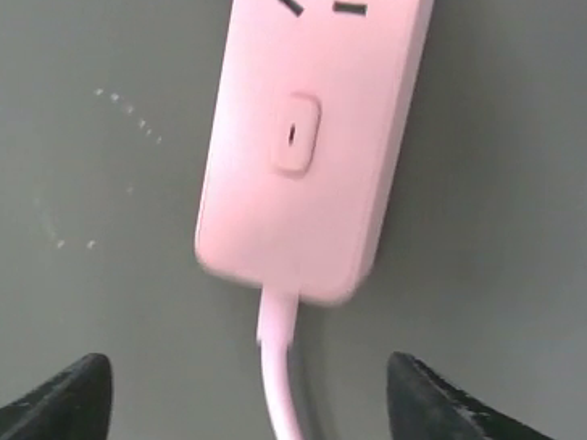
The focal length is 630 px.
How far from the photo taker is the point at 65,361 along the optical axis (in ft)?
0.703

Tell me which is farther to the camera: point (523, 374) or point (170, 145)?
point (170, 145)

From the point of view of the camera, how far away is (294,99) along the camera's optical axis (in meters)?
0.149

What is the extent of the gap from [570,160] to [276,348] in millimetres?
90

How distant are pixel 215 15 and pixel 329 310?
92 mm

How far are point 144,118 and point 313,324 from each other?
8.2 centimetres

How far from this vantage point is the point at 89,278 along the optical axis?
0.684 feet

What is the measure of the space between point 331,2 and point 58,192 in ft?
0.377

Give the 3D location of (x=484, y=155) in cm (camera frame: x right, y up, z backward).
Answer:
(4.9, 1.6, -16.8)

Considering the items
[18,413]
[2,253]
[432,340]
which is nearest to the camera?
[18,413]

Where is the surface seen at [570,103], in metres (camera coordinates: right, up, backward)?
(0.068, 0.028, -0.161)

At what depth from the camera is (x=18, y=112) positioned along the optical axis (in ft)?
0.696

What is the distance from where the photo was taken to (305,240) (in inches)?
5.95

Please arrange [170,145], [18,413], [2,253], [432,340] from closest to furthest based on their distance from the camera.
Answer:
1. [18,413]
2. [432,340]
3. [170,145]
4. [2,253]

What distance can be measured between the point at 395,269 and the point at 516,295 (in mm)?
32

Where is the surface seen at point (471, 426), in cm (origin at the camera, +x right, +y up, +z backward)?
(2.8, -3.2, -9.8)

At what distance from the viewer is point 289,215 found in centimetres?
15.2

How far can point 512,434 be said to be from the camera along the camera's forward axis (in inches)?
3.76

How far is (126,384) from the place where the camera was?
20.7cm

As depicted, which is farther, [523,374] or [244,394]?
[244,394]

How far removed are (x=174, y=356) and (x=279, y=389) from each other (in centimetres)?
4.2

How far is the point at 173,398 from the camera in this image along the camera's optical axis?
20.2 centimetres

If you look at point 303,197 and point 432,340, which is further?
point 432,340
